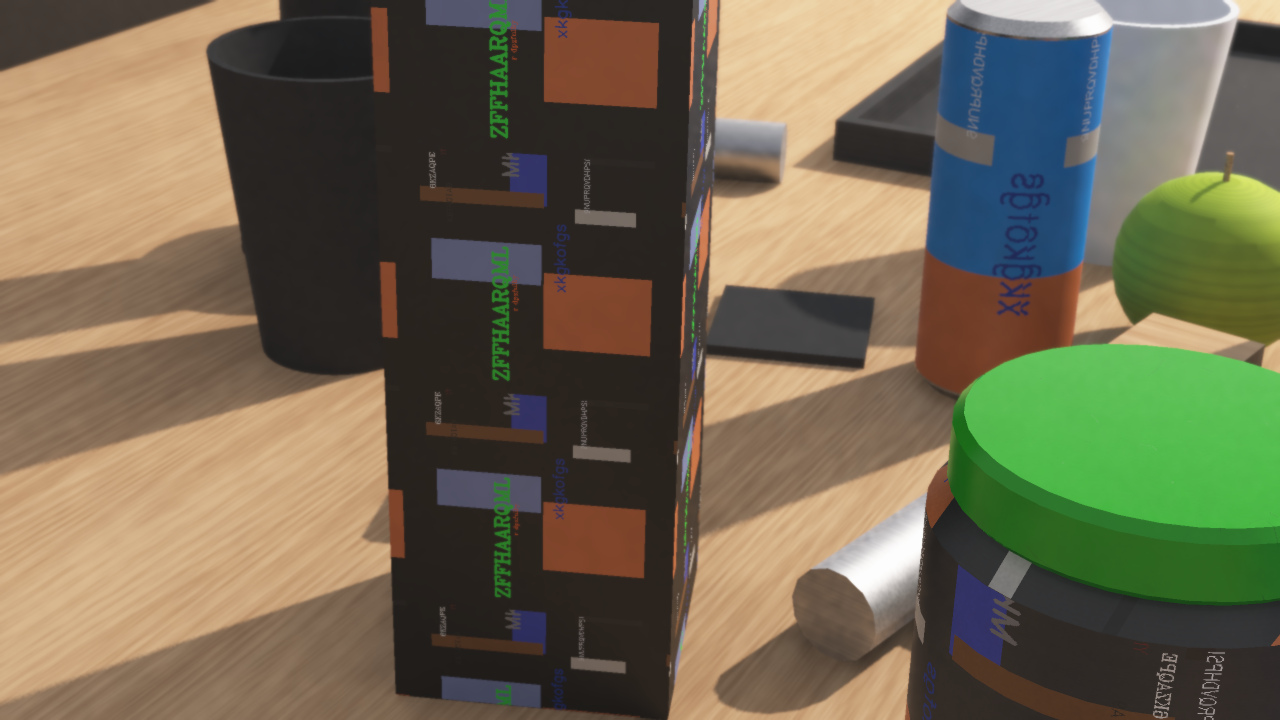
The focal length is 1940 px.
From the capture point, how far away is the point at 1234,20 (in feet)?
2.445

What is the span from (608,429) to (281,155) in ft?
0.722

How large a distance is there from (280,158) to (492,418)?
205 millimetres

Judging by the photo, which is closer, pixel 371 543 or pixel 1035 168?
pixel 371 543

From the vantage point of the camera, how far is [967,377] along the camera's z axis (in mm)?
654

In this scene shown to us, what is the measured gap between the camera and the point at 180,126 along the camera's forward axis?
91.7 centimetres

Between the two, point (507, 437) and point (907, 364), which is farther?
point (907, 364)

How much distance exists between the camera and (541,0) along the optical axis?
1.366 ft

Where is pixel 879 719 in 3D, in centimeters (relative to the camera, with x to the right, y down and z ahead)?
(6.1, 9.1, 49.3)

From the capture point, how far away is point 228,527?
0.574m

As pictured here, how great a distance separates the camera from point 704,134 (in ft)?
1.538

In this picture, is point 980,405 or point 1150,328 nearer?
point 980,405

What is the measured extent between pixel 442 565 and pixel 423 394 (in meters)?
0.047

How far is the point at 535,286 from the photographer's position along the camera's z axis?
1.458 ft

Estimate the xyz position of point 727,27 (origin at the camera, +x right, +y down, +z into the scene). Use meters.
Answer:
(0.050, -0.189, 1.102)

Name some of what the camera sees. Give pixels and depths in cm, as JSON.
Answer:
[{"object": "cup", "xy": [305, 185], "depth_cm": 63.4}, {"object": "tile", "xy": [791, 326], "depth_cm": 70.8}]

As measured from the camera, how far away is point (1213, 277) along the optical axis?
0.662 meters

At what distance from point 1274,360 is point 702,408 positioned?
0.272m
